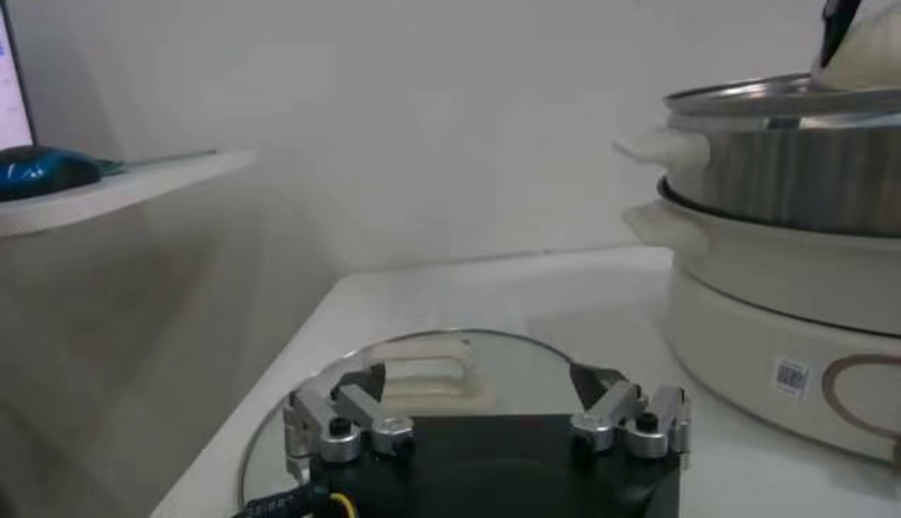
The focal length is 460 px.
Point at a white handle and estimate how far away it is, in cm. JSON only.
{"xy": [665, 228], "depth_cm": 33.3}
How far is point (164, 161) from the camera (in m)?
0.564
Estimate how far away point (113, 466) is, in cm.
88.1
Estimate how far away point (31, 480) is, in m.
0.902
